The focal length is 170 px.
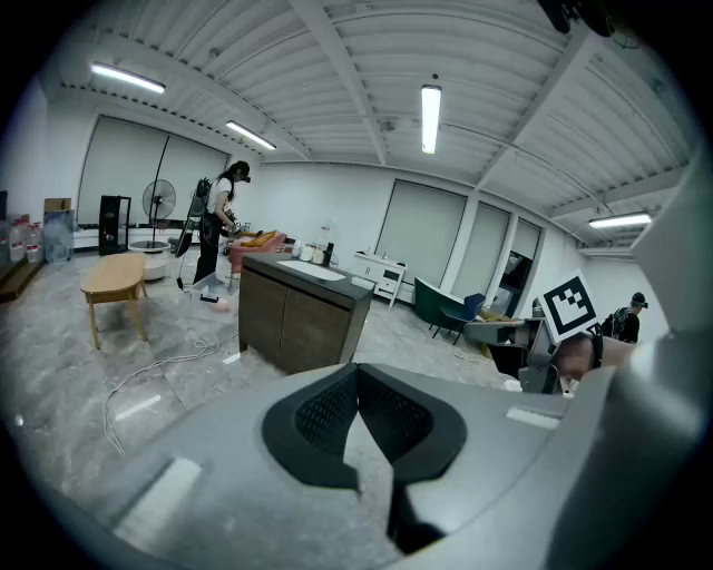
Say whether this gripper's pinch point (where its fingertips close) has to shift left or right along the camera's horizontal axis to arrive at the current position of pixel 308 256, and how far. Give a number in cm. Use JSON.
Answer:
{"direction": "left", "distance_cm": 36.5}

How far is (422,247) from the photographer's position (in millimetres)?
3431

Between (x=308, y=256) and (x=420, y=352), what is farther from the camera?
(x=420, y=352)

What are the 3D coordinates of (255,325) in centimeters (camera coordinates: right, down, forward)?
(-65.4, 27.6, 97.7)

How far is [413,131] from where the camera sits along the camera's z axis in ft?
6.587

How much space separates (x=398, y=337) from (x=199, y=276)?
2.495m

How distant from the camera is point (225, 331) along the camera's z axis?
1.226 meters

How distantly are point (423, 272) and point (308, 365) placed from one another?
10.510 feet

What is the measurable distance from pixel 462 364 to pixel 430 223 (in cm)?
278.7

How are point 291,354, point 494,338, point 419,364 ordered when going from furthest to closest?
point 419,364, point 291,354, point 494,338

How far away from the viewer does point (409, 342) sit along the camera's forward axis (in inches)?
79.53

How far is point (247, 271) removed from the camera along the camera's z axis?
3.018ft

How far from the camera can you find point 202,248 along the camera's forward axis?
1428mm

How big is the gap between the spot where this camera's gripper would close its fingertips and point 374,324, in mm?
2216

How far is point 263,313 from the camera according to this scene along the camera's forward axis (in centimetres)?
93.4

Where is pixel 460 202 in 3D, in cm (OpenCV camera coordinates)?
(222.4, -174.1, 306.6)

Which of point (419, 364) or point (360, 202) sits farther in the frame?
point (360, 202)

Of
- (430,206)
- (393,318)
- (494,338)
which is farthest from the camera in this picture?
(430,206)

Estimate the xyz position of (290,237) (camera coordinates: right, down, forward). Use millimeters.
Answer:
(-1737, -1189, 4142)

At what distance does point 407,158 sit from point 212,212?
3473 mm

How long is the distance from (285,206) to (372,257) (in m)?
2.866

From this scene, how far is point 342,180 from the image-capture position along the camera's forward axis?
3595 millimetres

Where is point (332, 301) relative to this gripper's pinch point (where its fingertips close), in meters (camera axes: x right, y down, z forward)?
(-0.121, 0.031, 0.664)

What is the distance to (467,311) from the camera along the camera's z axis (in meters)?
2.283

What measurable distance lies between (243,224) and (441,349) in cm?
588.3

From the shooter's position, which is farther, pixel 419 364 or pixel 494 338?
pixel 419 364

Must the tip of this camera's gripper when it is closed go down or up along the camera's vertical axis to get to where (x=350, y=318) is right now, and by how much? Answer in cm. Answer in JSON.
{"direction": "down", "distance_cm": 11.3}
